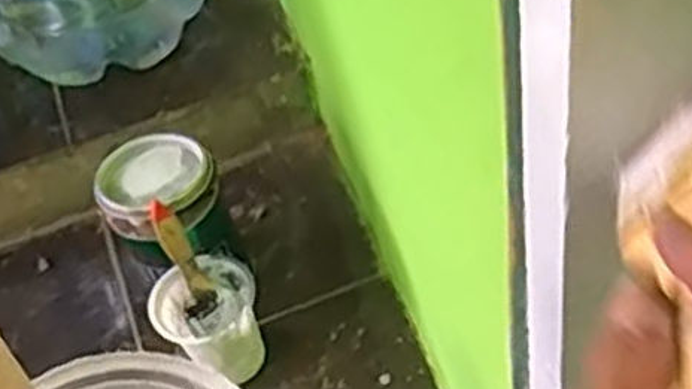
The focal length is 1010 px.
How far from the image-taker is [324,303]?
3.220 ft

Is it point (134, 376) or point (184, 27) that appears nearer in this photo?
point (134, 376)

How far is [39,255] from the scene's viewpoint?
1.084 meters

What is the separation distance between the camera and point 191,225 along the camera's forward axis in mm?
887

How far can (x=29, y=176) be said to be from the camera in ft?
3.412

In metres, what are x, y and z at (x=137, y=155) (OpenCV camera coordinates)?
(-0.187, -0.035, 0.926)

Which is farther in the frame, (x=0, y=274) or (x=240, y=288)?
(x=0, y=274)

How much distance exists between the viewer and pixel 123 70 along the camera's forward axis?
107.0 centimetres

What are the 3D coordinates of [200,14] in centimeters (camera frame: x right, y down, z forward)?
(-15.9, -19.9, 113.2)

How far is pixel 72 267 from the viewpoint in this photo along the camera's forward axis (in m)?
1.082

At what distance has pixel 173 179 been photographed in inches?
35.60

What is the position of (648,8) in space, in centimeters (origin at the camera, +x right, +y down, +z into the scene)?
(9.8, -6.1, 32.2)

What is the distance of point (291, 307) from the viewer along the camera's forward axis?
3.238 ft

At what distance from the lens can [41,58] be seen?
1115 mm

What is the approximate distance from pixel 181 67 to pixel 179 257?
0.269 metres

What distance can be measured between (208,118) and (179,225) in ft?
0.689

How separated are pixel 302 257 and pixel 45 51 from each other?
0.363 m

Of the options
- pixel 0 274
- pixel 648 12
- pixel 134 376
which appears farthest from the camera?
pixel 0 274

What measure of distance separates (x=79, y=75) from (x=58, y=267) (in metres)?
0.202

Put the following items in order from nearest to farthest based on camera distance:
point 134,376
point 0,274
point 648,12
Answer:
point 648,12
point 134,376
point 0,274

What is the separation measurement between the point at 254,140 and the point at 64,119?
0.195 m

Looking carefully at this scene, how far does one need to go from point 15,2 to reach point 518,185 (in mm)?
696
